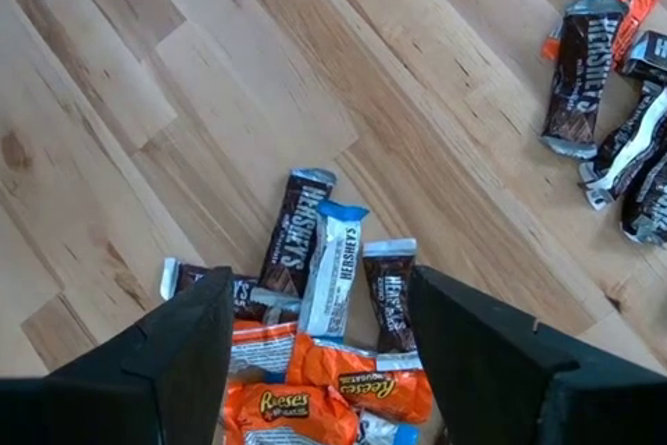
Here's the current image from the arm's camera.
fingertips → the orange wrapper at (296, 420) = 17.1 cm
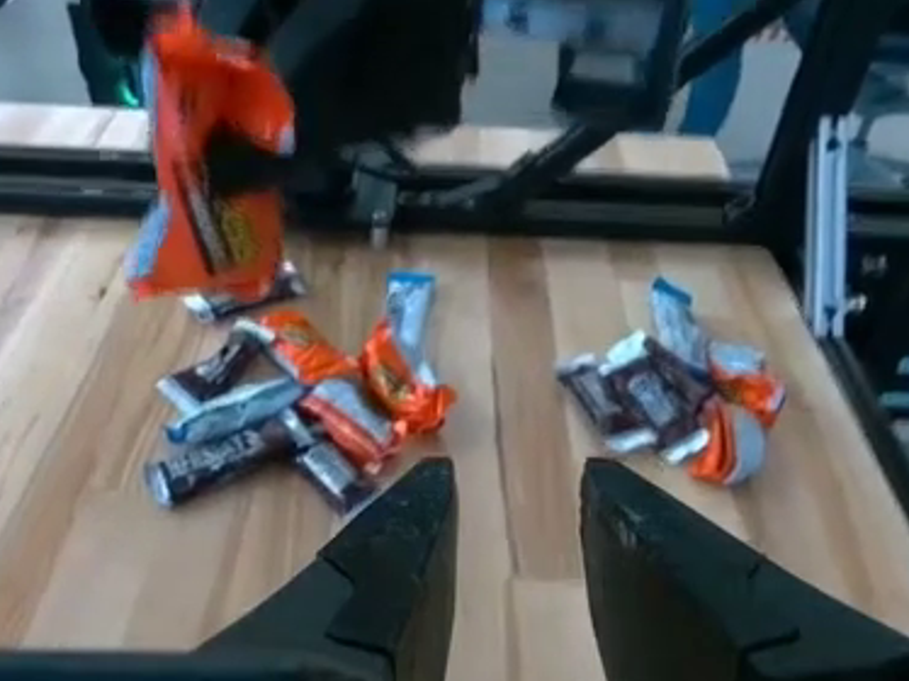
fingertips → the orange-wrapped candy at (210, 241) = 10.2 cm
